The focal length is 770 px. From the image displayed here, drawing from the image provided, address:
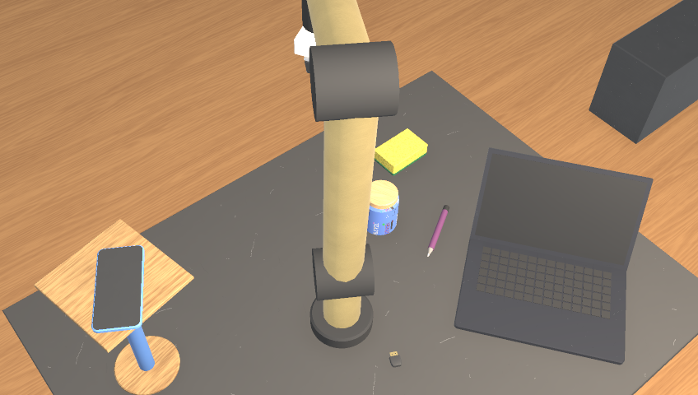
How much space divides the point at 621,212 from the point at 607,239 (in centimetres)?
6.2

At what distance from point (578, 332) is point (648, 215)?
1.39 metres

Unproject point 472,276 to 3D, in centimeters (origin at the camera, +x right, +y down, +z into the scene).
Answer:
(24.9, 16.1, 156.0)

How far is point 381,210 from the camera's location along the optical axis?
61.77 inches

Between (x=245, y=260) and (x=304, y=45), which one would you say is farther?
(x=245, y=260)

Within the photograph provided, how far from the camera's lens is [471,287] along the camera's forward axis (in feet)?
5.07

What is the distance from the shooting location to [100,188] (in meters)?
2.75

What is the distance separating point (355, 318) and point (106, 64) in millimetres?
2133

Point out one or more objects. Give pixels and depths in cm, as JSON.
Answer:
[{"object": "marker", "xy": [438, 229], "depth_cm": 163.4}, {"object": "sponge", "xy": [400, 151], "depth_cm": 174.4}]

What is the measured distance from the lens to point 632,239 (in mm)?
1556

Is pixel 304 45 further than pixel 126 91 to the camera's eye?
No

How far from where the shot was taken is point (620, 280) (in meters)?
1.56

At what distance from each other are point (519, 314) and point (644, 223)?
1386 mm

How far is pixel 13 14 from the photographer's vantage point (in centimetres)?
335.6

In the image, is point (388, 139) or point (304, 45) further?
point (388, 139)

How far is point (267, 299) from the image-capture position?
1.53 metres

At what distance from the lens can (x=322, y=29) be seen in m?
1.02

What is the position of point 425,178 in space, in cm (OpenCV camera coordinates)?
(17.2, -4.2, 174.0)
